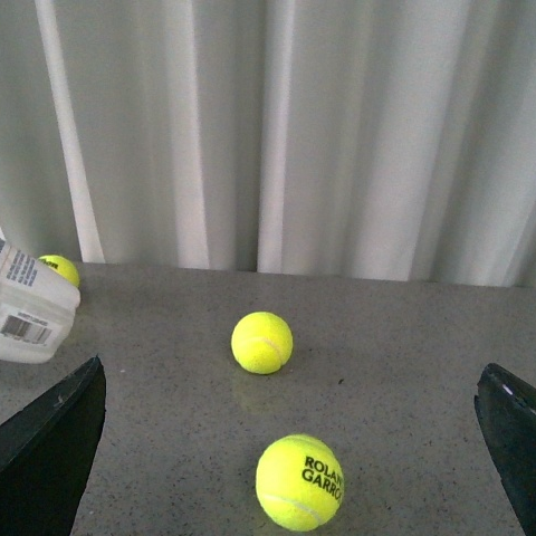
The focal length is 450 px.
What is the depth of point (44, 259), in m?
0.588
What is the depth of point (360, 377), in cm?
49.7
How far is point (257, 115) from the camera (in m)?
0.601
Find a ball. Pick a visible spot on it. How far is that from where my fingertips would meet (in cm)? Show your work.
Where the fingertips would meet: at (282, 373), depth ≈ 10.0 cm
Ball: at (299, 475), depth ≈ 31.9 cm
Forward = object depth - fingertip depth = 31.9 - 10.0 = 21.9 cm
Right of the fingertips ≈ 3.0 cm
Down from the fingertips ≈ 12.3 cm
Straight-line distance = √(forward² + right² + down²) = √(21.9² + 3.0² + 12.3²) = 25.3 cm
